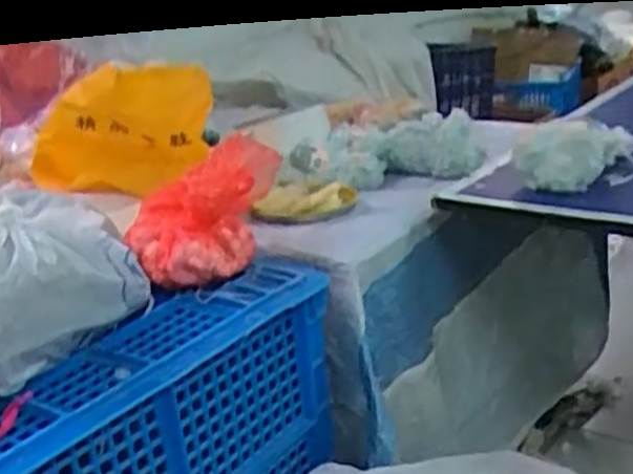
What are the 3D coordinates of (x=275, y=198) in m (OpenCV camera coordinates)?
(-0.047, -0.044, 0.928)

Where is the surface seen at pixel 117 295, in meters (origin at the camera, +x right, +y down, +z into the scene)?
(-0.160, 0.047, 0.650)

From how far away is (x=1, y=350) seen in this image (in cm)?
59.1

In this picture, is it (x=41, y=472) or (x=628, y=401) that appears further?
(x=628, y=401)

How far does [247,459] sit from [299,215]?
276mm

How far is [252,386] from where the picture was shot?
0.747m

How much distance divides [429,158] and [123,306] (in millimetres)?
515

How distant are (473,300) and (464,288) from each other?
0.034 meters

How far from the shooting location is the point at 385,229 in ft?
2.987

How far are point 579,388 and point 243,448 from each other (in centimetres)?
87.2

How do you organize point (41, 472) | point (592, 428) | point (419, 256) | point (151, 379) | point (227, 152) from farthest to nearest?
point (592, 428) > point (419, 256) > point (227, 152) > point (151, 379) > point (41, 472)

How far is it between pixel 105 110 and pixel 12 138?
23.7cm

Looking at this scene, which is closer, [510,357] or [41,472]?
[41,472]

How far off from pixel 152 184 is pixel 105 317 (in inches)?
11.11

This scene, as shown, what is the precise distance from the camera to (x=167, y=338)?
72.0 centimetres

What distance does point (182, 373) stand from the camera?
0.663m

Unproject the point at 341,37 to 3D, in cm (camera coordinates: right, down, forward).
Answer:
(4.6, -36.9, 150.0)

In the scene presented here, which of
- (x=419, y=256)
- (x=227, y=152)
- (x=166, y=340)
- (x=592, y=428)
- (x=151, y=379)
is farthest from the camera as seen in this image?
(x=592, y=428)

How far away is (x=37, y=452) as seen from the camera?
0.566 metres

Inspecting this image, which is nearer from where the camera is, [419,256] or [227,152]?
[227,152]

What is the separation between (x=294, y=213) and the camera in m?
0.904

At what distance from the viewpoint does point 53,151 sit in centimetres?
93.3

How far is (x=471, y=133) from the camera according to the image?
3.257 ft
